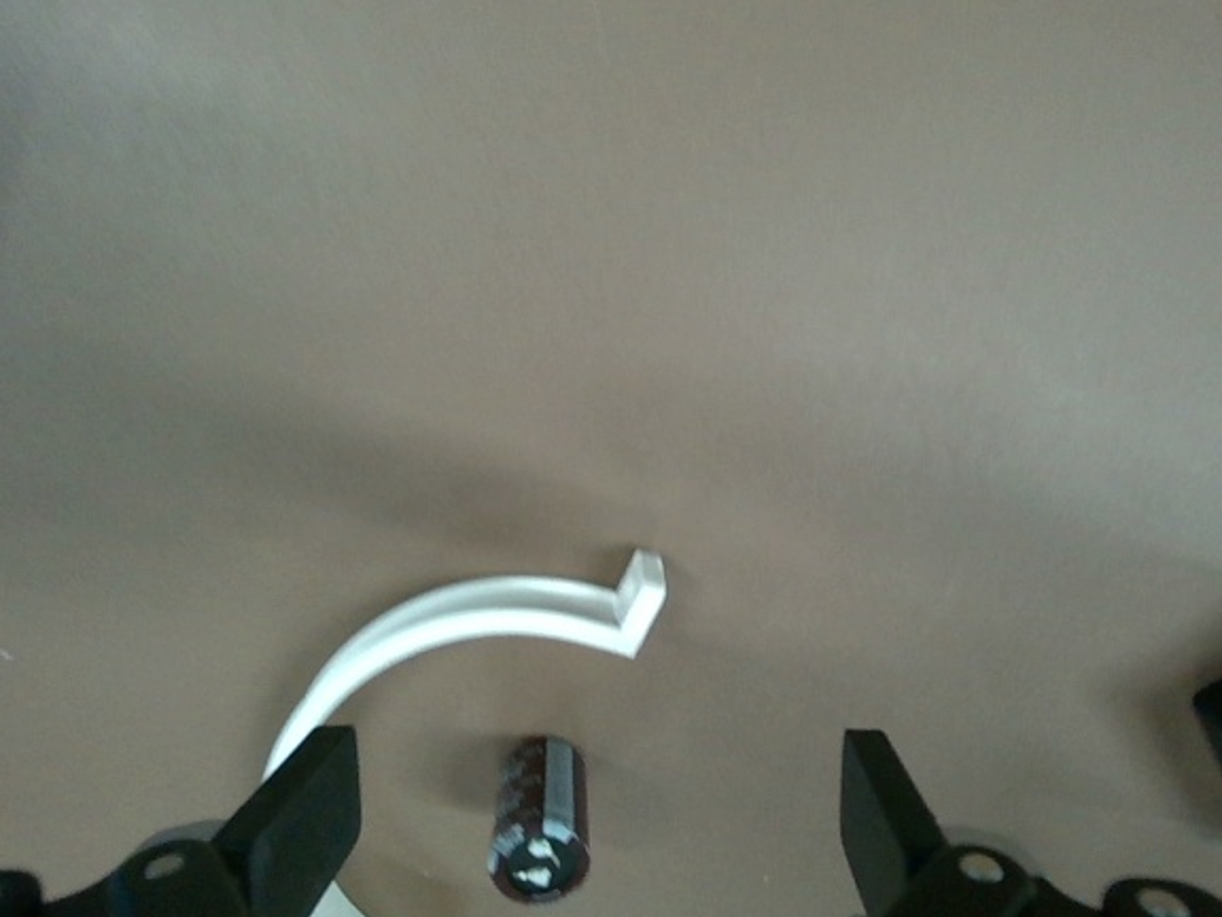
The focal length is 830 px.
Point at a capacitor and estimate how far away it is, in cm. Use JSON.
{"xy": [542, 818], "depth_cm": 23.7}
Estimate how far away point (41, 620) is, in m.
0.25
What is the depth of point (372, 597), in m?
0.26
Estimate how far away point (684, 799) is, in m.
0.29
